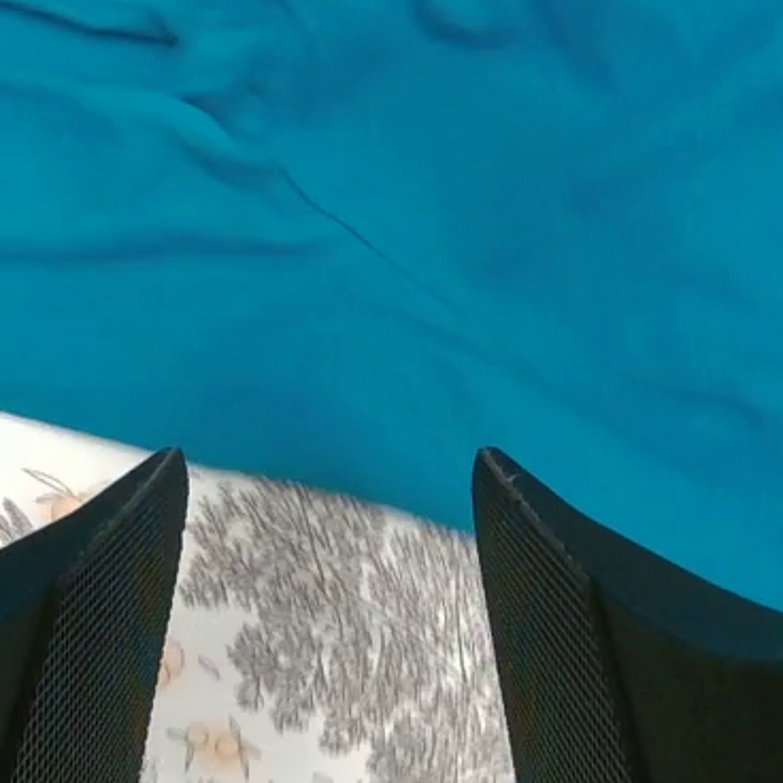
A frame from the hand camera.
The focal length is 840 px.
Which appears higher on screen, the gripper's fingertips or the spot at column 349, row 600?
the gripper's fingertips

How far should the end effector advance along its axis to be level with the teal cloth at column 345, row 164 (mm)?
104 mm

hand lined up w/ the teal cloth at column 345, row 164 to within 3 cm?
yes

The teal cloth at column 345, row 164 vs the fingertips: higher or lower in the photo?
higher

